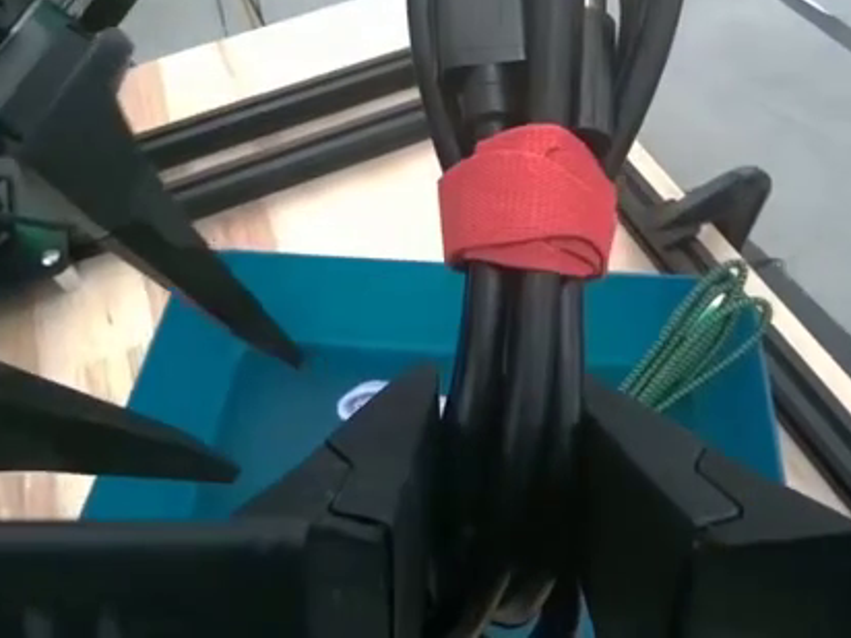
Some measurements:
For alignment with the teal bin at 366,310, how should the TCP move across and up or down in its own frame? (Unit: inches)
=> 1.7 left, then 3.2 down
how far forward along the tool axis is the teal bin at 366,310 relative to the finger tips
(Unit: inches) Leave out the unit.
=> 8.3
